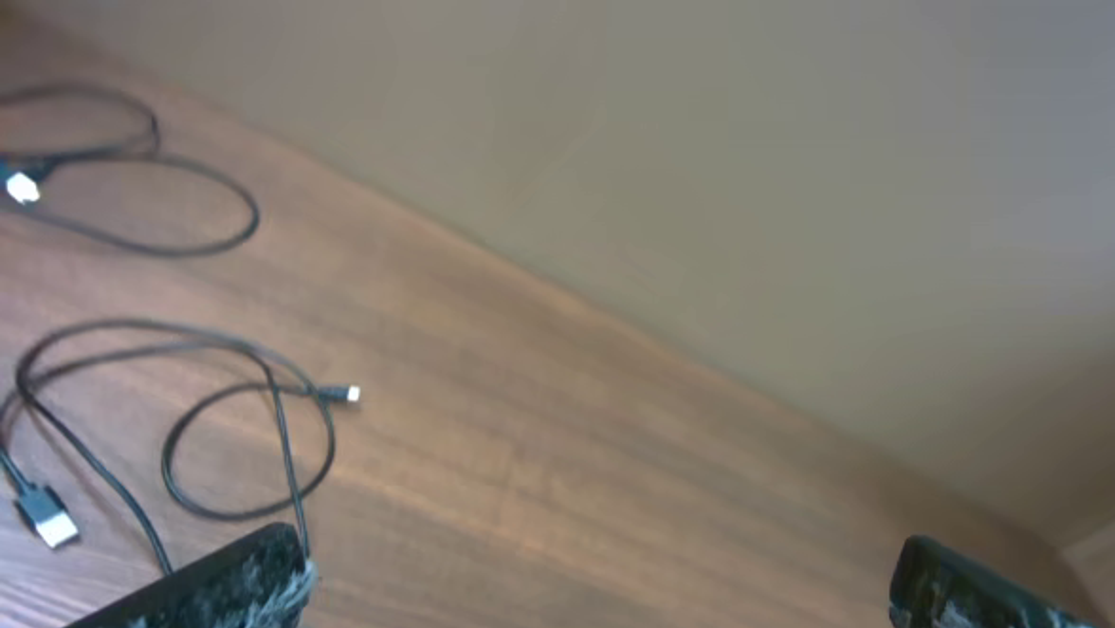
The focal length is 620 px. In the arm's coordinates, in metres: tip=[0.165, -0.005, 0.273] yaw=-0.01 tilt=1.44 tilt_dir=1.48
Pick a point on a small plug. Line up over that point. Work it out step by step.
Small plug: pixel (40, 505)
Going straight down, the gripper lands: below the picture
Error right in the picture ≈ -0.166 m
Error up in the picture ≈ 0.144 m
Picture right, in the arm's axes = (cos(yaw), sin(yaw)) = (cos(-0.01), sin(-0.01)) = (1.000, -0.010)
Picture up, in the arm's axes = (-sin(yaw), cos(yaw)) = (0.010, 1.000)
Move = error right · picture right + error up · picture up = -0.166 · (1.000, -0.010) + 0.144 · (0.010, 1.000) = (-0.165, 0.146) m
Target = tip + move = (0.165, -0.005) + (-0.165, 0.146) = (0.000, 0.141) m
Distance to move = √((-0.165)² + 0.146²) = 0.220 m
Lined up before the move (within 0.02 m)? 0.220 ≥ 0.02, so no
